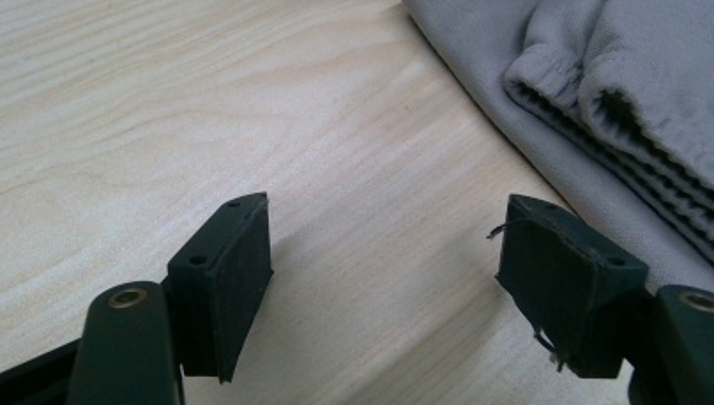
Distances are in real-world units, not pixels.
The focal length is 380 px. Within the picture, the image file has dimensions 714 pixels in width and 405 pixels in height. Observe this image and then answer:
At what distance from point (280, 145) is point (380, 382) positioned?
0.076 metres

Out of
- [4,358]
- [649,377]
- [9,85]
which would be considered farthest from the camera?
[9,85]

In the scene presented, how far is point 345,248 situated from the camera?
111 millimetres

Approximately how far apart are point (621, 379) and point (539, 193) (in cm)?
5.5

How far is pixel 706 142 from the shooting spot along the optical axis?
10.5cm

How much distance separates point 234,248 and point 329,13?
0.375ft

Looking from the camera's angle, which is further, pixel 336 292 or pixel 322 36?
pixel 322 36

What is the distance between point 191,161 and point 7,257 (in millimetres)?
55

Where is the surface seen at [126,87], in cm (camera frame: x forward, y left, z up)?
(13.0, 7.9, 3.9)

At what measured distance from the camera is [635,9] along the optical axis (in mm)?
116

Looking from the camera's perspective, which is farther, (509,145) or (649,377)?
(509,145)

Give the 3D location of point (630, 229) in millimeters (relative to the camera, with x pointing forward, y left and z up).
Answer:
(109, -78, -8)

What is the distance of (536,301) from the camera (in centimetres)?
8.1

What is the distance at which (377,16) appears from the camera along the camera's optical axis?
15.0 cm

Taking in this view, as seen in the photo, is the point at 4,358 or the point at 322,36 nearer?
the point at 4,358

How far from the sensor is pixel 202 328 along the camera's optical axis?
0.065m

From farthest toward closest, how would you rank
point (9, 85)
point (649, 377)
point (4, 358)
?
point (9, 85), point (4, 358), point (649, 377)

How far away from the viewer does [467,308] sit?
106mm

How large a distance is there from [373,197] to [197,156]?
2.25 inches

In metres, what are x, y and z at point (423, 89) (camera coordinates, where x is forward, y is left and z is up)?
(0.136, -0.023, 0.040)

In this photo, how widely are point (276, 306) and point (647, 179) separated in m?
0.110

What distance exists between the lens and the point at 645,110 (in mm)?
97

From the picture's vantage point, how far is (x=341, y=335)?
0.102 meters
